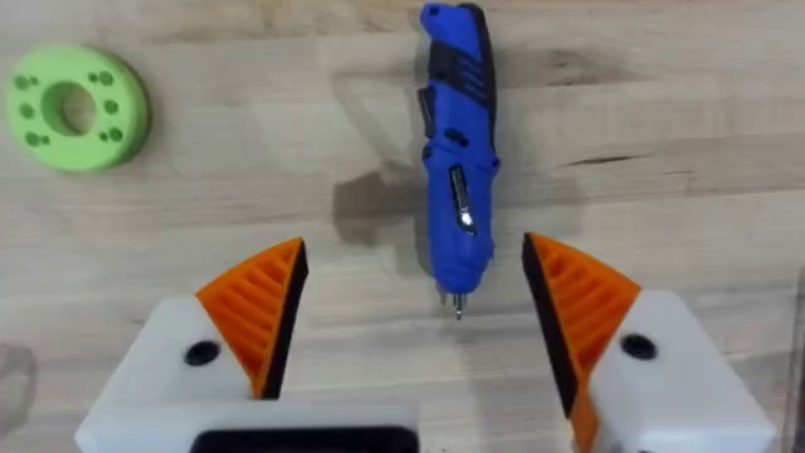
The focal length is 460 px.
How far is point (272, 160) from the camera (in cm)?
34.8
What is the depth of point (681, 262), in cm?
37.7
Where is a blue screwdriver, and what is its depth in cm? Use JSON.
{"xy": [459, 93], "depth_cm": 30.7}
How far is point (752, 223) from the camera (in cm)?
37.2
